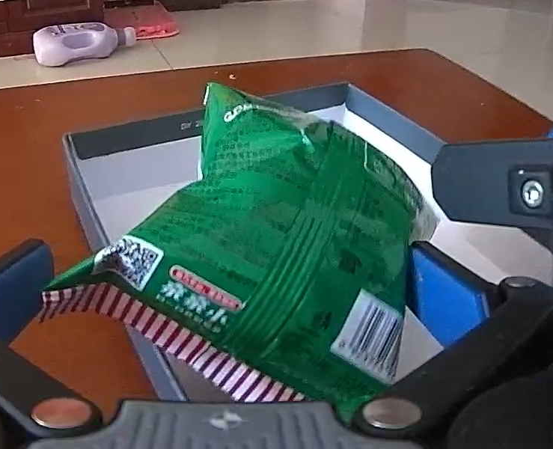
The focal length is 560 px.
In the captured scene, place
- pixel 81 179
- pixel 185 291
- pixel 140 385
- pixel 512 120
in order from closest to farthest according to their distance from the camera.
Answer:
pixel 185 291, pixel 140 385, pixel 81 179, pixel 512 120

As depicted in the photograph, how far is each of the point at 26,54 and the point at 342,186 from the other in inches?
73.48

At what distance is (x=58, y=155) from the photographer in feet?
1.080

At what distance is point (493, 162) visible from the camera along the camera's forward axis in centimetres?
12.0

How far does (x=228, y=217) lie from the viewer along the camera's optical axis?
0.399ft

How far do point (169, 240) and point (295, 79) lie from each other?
0.353 m

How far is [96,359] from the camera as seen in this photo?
0.201m

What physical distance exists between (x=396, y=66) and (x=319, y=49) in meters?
1.474

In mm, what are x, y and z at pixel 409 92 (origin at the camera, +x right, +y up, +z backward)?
(111, 106, -444)

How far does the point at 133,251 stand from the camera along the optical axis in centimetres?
11.6

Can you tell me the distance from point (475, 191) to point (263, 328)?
2.28 inches

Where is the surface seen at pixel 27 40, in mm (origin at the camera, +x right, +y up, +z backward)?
(-840, 596, -1671)

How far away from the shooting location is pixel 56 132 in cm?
35.2

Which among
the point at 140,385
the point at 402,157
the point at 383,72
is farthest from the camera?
the point at 383,72

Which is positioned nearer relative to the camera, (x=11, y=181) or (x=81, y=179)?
(x=81, y=179)

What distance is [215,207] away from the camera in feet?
0.402

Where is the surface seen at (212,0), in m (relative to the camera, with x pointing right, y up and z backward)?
(-0.270, 0.950, -2.232)

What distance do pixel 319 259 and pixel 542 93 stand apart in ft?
6.132

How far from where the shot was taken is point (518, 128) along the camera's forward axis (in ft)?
1.324

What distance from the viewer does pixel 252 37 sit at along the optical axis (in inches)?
76.72

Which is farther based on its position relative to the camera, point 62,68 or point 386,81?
point 62,68

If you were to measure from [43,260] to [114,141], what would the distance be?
0.162m

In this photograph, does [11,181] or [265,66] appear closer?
[11,181]
